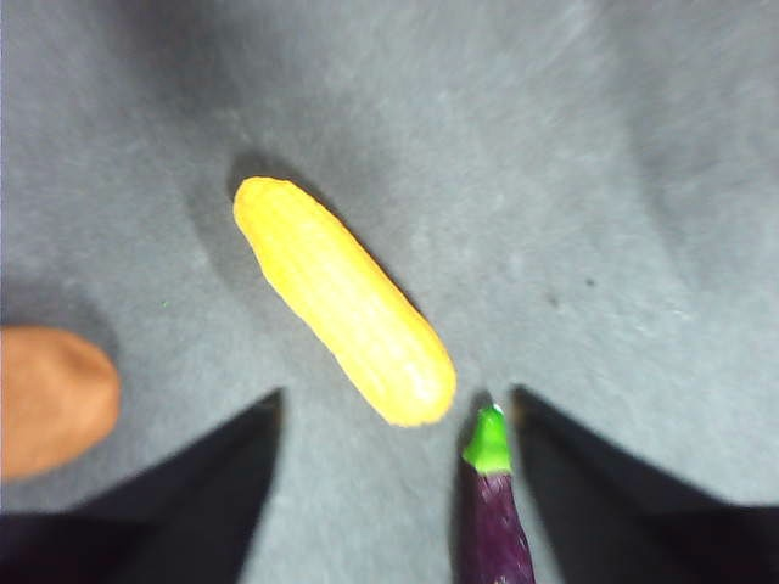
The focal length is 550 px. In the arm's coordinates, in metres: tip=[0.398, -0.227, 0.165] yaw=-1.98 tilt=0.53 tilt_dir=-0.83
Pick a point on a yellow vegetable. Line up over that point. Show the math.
Yellow vegetable: at (387, 349)
Spot straight below the gripper: (330, 383)
Error right in the picture ≈ 0.019 m
Error up in the picture ≈ 0.016 m
Picture right, in the arm's axes = (cos(yaw), sin(yaw)) = (cos(-1.98), sin(-1.98)) = (-0.398, -0.917)
Picture up, in the arm's axes = (-sin(yaw), cos(yaw)) = (0.917, -0.398)
Move = error right * picture right + error up * picture up = 0.019 * (-0.398, -0.917) + 0.016 * (0.917, -0.398) = (0.007, -0.024) m
Goal = tip + move = (0.398, -0.227) + (0.007, -0.024) = (0.405, -0.251) m
Distance to move = sqrt(0.007^2 + (-0.024)^2) = 0.025 m
Lined up before the move (within 0.02 m)? 0.025 >= 0.02, so no
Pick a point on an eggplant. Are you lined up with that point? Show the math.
Eggplant: at (493, 542)
Spot straight below the gripper: (330, 383)
Error right in the picture ≈ 0.074 m
Error up in the picture ≈ -0.073 m
Picture right, in the arm's axes = (cos(yaw), sin(yaw)) = (cos(-1.98), sin(-1.98)) = (-0.398, -0.917)
Picture up, in the arm's axes = (-sin(yaw), cos(yaw)) = (0.917, -0.398)
Move = error right * picture right + error up * picture up = 0.074 * (-0.398, -0.917) + (-0.073) * (0.917, -0.398) = (-0.096, -0.039) m
Goal = tip + move = (0.398, -0.227) + (-0.096, -0.039) = (0.302, -0.266) m
Distance to move = sqrt((-0.096)^2 + (-0.039)^2) = 0.104 m
Lined up (within 0.02 m)? 0.104 >= 0.02, so no
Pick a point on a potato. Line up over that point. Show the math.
Potato: at (61, 382)
Spot straight below the gripper: (330, 383)
Error right in the picture ≈ -0.103 m
Error up in the picture ≈ 0.004 m
Picture right, in the arm's axes = (cos(yaw), sin(yaw)) = (cos(-1.98), sin(-1.98)) = (-0.398, -0.917)
Picture up, in the arm's axes = (-sin(yaw), cos(yaw)) = (0.917, -0.398)
Move = error right * picture right + error up * picture up = -0.103 * (-0.398, -0.917) + 0.004 * (0.917, -0.398) = (0.045, 0.093) m
Goal = tip + move = (0.398, -0.227) + (0.045, 0.093) = (0.443, -0.134) m
Distance to move = sqrt(0.045^2 + 0.093^2) = 0.103 m
Lined up before the move (within 0.02 m)? 0.103 >= 0.02, so no
